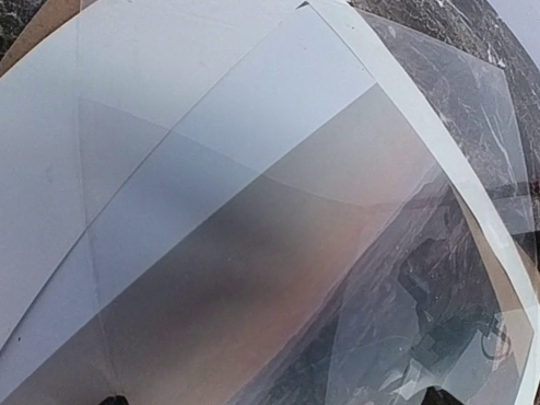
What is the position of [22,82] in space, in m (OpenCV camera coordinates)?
(-0.073, -0.036, 0.091)

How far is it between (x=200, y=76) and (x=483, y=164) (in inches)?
8.08

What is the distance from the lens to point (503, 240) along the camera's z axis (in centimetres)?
23.1

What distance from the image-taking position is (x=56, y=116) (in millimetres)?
95

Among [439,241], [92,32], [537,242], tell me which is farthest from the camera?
[537,242]

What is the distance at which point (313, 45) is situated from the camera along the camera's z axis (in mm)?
153

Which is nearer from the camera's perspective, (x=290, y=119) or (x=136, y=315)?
(x=136, y=315)

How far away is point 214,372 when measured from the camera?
11.0cm

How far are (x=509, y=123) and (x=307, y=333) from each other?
0.272m

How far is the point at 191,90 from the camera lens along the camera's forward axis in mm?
120

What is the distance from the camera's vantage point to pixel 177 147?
115mm

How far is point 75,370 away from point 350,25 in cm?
18.4

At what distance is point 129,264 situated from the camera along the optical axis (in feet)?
0.333

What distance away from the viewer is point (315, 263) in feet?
0.447

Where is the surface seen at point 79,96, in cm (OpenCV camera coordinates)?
(-5.7, -3.2, 10.0)

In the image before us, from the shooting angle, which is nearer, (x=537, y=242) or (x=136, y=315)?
(x=136, y=315)

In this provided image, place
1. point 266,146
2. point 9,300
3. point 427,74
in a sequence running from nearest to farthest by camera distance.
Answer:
point 9,300
point 266,146
point 427,74

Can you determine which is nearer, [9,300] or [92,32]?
[9,300]

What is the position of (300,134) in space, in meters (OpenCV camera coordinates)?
(0.011, -0.026, 0.141)

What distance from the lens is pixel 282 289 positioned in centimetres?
12.8

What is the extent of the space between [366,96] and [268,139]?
62 mm

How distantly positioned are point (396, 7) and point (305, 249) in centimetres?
16.9

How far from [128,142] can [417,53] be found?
18.2cm
